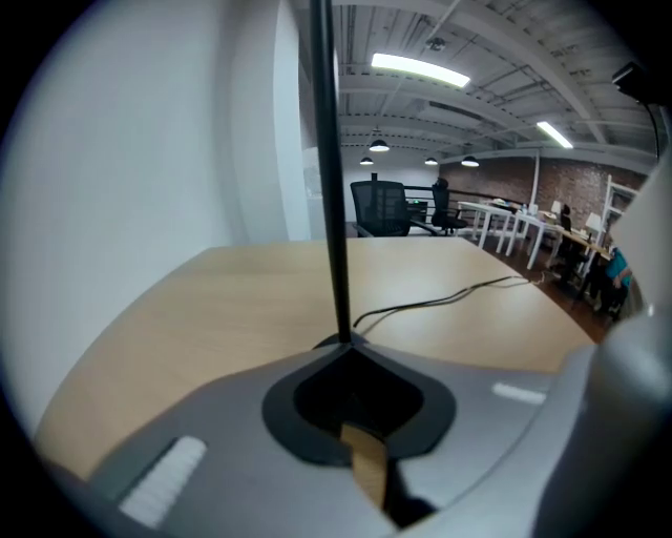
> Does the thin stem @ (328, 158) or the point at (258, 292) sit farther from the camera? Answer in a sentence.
Looking at the thin stem @ (328, 158) and the point at (258, 292), the one further back is the point at (258, 292).
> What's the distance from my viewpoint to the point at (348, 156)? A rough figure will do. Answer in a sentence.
Along the camera's viewing axis, the point at (348, 156) is 3747mm out.
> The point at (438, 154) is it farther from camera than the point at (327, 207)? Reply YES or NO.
YES
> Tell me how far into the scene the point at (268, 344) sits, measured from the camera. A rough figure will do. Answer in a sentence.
Looking through the camera, the point at (268, 344) is about 159mm away.
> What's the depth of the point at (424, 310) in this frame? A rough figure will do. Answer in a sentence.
The depth at the point at (424, 310) is 200mm.
